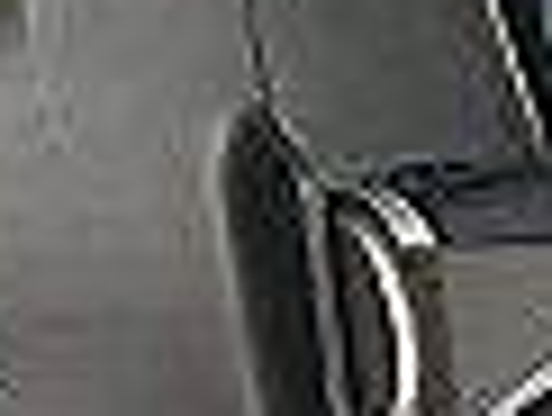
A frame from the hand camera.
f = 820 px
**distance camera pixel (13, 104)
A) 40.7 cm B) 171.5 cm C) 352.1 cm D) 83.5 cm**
A)

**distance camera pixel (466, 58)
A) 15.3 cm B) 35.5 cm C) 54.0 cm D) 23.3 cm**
C)

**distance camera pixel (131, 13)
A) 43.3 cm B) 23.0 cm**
A)

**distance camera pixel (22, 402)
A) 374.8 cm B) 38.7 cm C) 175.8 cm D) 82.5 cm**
B)

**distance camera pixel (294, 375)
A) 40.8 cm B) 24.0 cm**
A)

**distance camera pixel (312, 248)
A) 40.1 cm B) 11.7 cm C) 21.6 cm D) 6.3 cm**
A)

